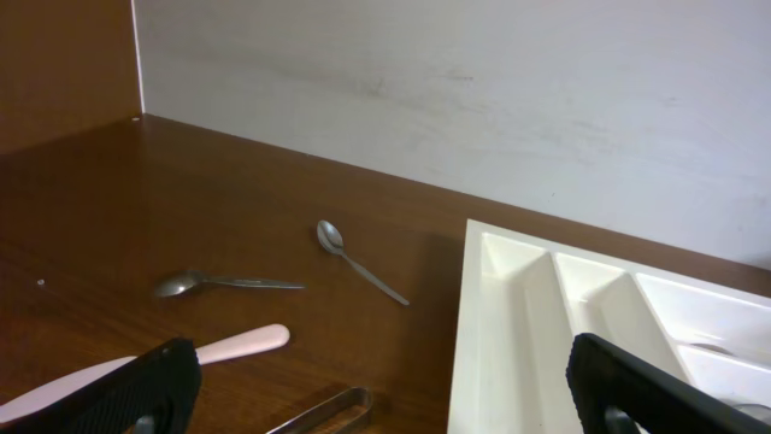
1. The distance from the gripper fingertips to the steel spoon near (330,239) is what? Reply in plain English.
Around 34.1 cm to the steel spoon near (330,239).
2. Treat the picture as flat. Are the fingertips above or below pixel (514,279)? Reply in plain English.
The fingertips appear below pixel (514,279) in the picture.
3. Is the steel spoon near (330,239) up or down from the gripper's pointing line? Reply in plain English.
Move the gripper down.
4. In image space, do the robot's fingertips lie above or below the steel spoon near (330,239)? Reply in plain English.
In the frame, the robot's fingertips are below the steel spoon near (330,239).
